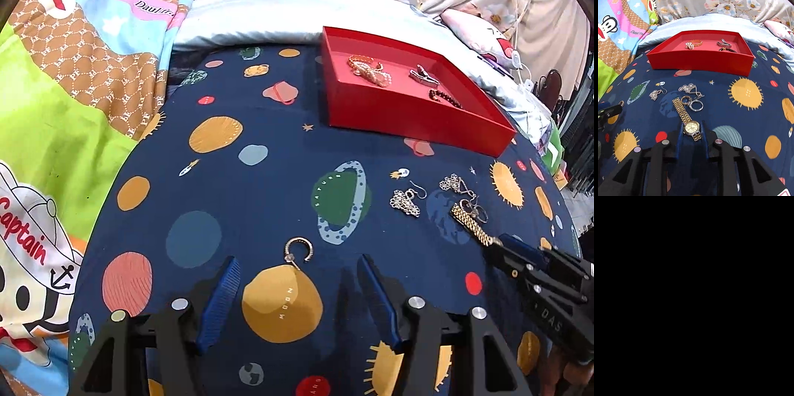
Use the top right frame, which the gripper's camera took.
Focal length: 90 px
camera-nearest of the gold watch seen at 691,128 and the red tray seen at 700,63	gold watch
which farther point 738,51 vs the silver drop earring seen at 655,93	point 738,51
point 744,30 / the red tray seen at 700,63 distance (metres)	0.489
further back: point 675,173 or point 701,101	point 701,101
